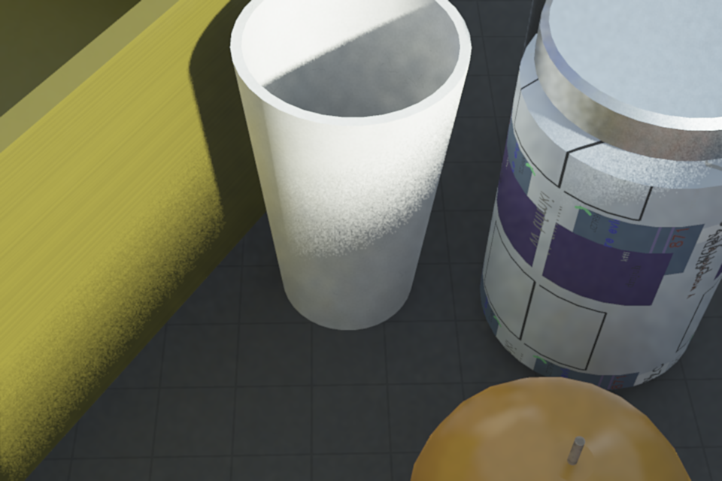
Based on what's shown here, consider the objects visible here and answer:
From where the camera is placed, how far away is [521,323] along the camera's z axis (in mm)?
332

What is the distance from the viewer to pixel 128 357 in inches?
13.63

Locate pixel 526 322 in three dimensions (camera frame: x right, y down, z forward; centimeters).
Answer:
(5.3, 2.6, 32.9)

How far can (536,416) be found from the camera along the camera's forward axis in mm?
260

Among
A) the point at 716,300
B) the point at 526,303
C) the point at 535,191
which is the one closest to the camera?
the point at 535,191

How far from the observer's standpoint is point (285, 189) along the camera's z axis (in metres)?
0.301

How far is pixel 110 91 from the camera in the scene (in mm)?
273

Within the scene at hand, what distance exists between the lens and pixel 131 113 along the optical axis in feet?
0.939

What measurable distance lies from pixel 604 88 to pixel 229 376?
0.162 m

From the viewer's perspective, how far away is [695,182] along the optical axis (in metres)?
0.261

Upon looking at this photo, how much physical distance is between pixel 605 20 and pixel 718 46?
29 mm

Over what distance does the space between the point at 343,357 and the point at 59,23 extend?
21.2 centimetres

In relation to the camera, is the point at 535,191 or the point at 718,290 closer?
the point at 535,191

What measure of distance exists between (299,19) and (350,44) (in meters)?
0.020

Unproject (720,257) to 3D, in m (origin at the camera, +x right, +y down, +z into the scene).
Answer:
(0.103, 0.005, 0.295)

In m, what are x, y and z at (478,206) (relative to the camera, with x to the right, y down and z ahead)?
(0.045, -0.013, 0.396)

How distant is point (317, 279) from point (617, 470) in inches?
4.80

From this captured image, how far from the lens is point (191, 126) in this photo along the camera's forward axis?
1.040 ft

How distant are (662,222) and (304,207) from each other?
0.331 feet

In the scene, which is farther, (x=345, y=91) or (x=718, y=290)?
(x=718, y=290)

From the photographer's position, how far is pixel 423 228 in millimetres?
332

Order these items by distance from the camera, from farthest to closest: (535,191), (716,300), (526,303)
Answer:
1. (716,300)
2. (526,303)
3. (535,191)

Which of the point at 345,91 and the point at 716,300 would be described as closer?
the point at 345,91
